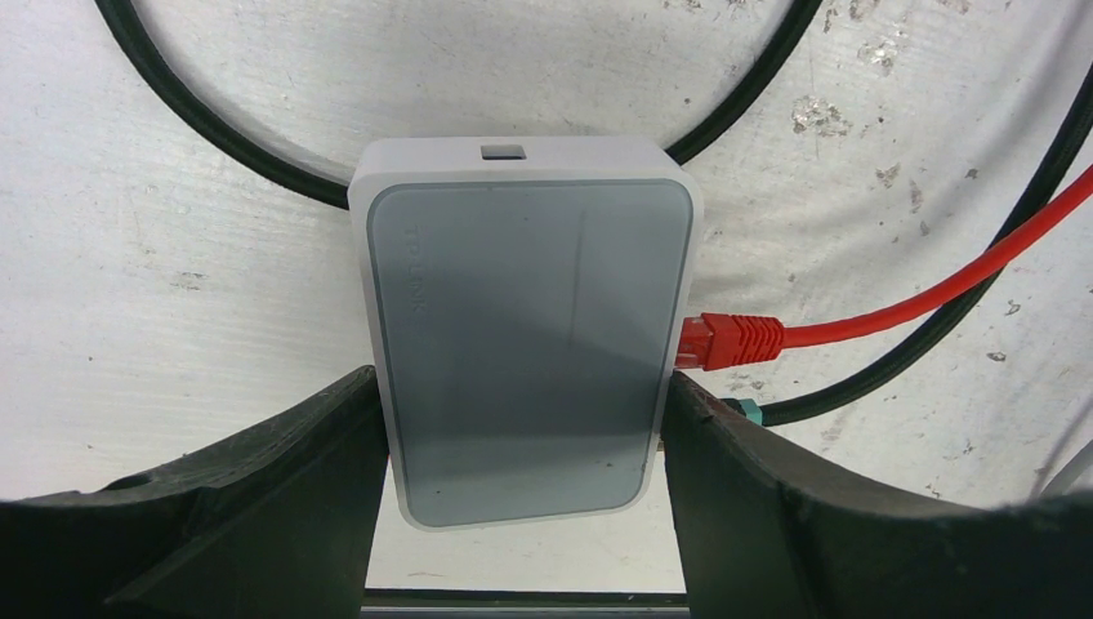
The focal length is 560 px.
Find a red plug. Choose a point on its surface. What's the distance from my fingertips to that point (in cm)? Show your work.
Where the fingertips would meet: at (524, 380), depth ≈ 14.9 cm
Red plug: at (726, 341), depth ≈ 14.5 cm
Ahead = object depth − fingertip depth = 14.5 − 14.9 = -0.4 cm
Right of the fingertips ≈ 5.3 cm
Down from the fingertips ≈ -1.1 cm
Straight-line distance = √(ahead² + right² + down²) = √((-0.4)² + 5.3² + (-1.1)²) = 5.4 cm
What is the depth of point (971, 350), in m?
0.233
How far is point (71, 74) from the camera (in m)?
0.136
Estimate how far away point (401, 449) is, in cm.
13.5
